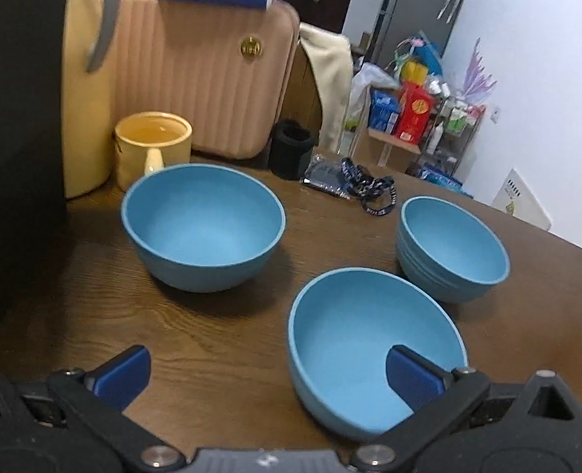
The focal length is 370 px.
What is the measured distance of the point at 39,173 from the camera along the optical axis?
299 millimetres

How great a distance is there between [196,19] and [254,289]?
13.71 inches

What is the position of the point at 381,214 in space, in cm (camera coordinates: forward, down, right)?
(53.8, -3.3, 13.4)

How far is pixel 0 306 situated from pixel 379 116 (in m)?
1.977

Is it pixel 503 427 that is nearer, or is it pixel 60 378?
pixel 503 427

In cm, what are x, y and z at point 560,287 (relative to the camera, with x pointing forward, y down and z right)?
(53.6, 8.3, 49.2)

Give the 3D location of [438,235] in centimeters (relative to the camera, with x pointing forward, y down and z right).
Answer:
(47.4, -0.3, 20.1)

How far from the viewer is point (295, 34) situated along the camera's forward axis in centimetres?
46.1

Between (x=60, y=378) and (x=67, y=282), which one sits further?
(x=67, y=282)

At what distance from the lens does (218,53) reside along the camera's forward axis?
0.438 metres

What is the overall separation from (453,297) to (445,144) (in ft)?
6.573

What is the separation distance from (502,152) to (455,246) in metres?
1.494

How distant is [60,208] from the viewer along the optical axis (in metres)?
0.363

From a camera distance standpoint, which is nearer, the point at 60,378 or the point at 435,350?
the point at 60,378

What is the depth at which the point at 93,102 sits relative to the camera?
36.3 centimetres

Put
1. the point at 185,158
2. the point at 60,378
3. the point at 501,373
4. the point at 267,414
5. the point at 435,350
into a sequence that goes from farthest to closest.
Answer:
the point at 185,158 → the point at 501,373 → the point at 435,350 → the point at 267,414 → the point at 60,378

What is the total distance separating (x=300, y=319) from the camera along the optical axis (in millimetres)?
284

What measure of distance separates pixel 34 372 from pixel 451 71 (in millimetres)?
2985

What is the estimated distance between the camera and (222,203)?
1.314 ft

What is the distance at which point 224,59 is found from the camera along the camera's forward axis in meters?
0.442

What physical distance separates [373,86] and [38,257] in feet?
7.127

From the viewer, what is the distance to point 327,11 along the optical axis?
4128mm

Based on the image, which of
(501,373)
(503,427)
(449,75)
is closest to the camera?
(503,427)
